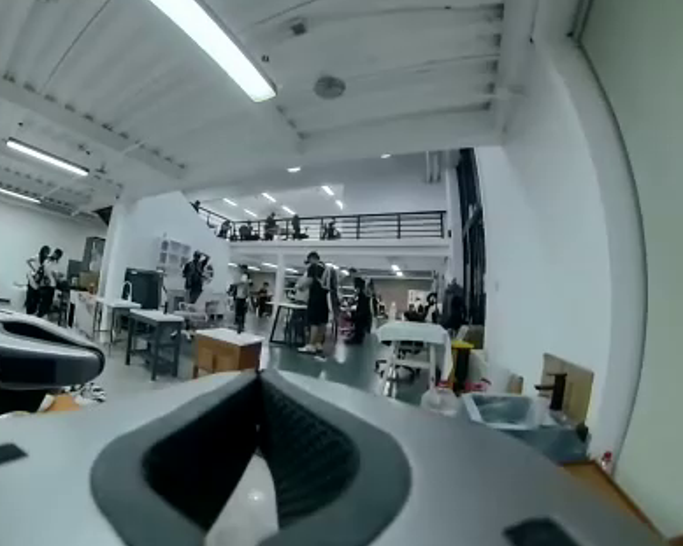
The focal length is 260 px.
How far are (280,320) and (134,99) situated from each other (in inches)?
169.34

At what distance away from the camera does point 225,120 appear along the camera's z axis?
2.209m

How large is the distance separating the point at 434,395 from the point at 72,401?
2477 millimetres

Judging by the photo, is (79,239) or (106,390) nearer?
(106,390)

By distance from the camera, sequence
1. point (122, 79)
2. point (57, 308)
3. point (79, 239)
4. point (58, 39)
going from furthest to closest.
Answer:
1. point (79, 239)
2. point (57, 308)
3. point (122, 79)
4. point (58, 39)

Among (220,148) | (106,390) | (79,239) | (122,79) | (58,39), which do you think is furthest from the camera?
(79,239)

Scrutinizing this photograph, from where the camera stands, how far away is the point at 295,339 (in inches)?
192.13

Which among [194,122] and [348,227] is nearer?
[194,122]

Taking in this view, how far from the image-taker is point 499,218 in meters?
2.741

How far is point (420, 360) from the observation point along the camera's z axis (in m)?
2.674

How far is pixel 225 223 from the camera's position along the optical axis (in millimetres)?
4802

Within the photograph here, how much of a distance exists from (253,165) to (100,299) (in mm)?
3312

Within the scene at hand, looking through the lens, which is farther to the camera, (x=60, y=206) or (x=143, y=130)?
(x=60, y=206)

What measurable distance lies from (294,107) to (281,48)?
2.278ft

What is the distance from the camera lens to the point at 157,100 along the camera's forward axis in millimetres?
1743

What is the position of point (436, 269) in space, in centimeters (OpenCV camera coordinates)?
(204.8, -5.3, 590.5)

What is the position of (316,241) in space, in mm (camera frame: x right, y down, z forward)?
(-495, -654, 5534)

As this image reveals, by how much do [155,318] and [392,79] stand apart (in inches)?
143.37

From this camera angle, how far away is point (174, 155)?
2.785m

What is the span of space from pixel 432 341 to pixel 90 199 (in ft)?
20.008

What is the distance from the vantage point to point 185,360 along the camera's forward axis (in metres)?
3.295

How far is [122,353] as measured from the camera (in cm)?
312.1

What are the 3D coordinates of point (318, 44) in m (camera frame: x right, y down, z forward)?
(-0.056, -1.547, 1.451)
